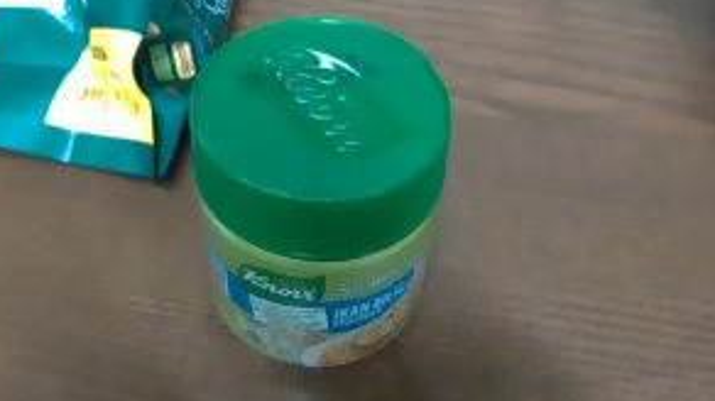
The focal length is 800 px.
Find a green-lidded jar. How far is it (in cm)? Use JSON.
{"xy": [321, 199], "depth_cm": 17.9}
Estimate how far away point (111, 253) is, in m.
0.269
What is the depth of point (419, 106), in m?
0.197
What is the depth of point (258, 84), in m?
0.204
